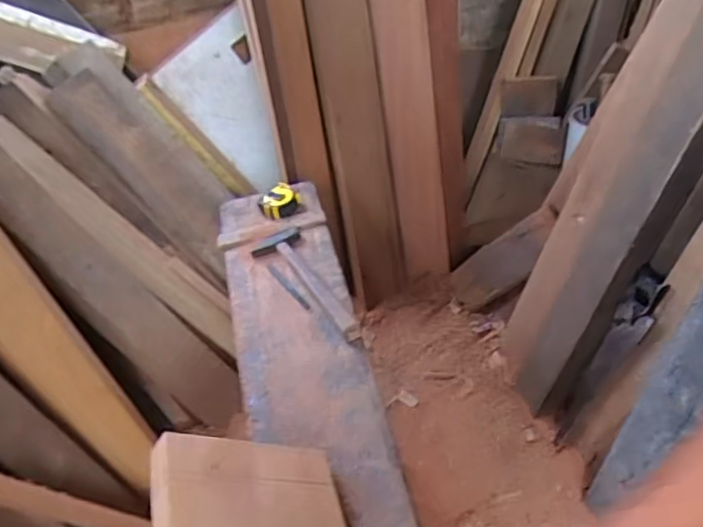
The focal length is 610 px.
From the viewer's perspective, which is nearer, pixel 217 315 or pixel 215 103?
pixel 217 315

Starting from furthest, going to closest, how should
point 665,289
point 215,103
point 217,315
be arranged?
point 215,103
point 217,315
point 665,289

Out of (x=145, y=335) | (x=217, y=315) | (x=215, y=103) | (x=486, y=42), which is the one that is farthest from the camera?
(x=486, y=42)

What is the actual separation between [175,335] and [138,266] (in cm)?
17.3

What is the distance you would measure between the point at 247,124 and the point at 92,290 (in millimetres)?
717

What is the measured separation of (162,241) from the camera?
4.587ft

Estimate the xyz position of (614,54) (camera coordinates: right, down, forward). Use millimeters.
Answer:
(761, -604, 1714)

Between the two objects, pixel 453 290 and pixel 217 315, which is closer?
pixel 217 315

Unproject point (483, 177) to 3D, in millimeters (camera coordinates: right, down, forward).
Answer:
(405, -261, 1835)

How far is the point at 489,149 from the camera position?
1858 mm

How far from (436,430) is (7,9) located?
1291mm

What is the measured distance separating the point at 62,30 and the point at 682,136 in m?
1.287

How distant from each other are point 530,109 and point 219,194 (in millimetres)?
933

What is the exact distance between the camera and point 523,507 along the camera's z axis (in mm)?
1261

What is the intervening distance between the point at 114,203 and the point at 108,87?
0.252m

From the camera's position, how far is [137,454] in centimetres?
111.1

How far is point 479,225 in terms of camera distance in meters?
1.780

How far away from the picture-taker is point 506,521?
49.17 inches

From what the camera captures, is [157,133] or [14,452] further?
[157,133]

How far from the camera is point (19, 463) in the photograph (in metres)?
0.908

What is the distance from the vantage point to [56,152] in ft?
4.226

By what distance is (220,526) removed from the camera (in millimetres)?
581

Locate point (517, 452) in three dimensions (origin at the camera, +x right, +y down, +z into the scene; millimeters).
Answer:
(379, 431, 1343)
